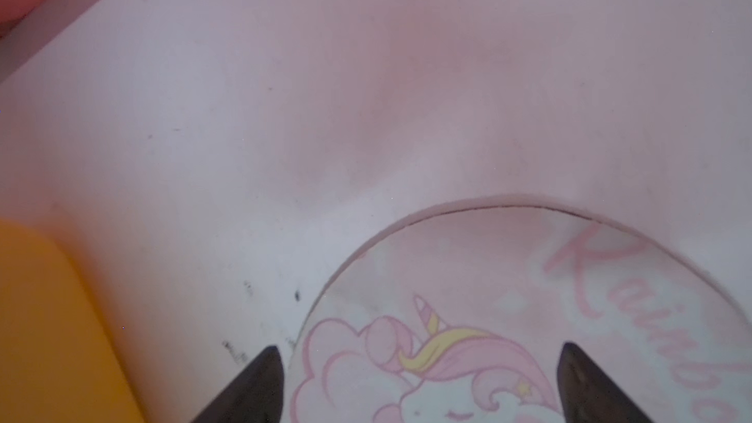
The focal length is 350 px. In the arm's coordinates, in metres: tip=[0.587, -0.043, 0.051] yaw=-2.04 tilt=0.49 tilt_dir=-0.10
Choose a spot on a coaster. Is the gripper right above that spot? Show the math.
Coaster: at (421, 385)
Spot straight below the gripper: (446, 316)
Error right in the picture ≈ -0.009 m
Error up in the picture ≈ -0.026 m
Picture right, in the arm's axes = (cos(yaw), sin(yaw)) = (cos(-2.04), sin(-2.04)) = (-0.452, -0.892)
Picture up, in the arm's axes = (-sin(yaw), cos(yaw)) = (0.892, -0.452)
Move = error right × picture right + error up × picture up = -0.009 × (-0.452, -0.892) + (-0.026) × (0.892, -0.452) = (-0.019, 0.020) m
Goal = tip + move = (0.587, -0.043) + (-0.019, 0.020) = (0.568, -0.023) m
Length of the move = √((-0.019)² + 0.020²) = 0.028 m
Lined up (within 0.02 m)? 0.028 ≥ 0.02, so no
